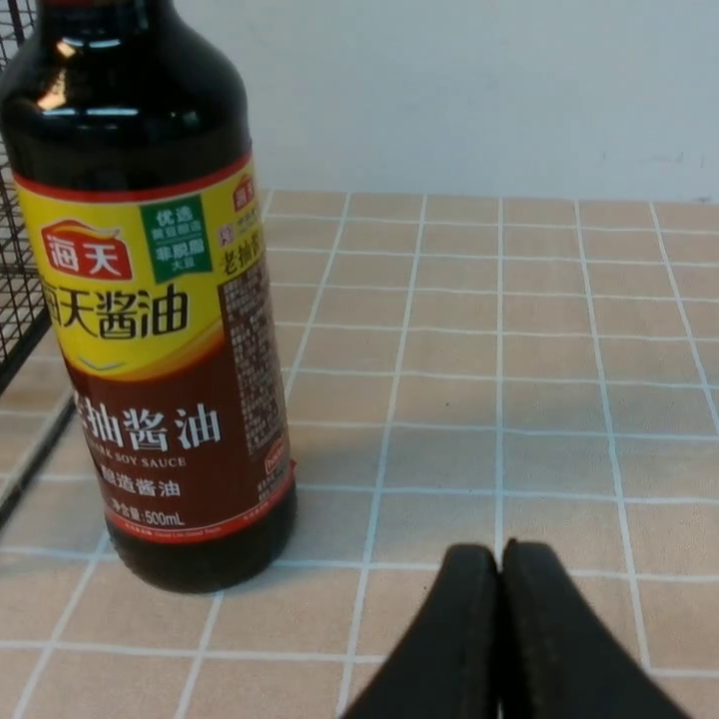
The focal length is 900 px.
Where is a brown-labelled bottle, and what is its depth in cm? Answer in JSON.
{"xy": [120, 96], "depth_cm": 22.5}
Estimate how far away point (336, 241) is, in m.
0.56
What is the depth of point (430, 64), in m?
0.56
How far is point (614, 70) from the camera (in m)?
0.57
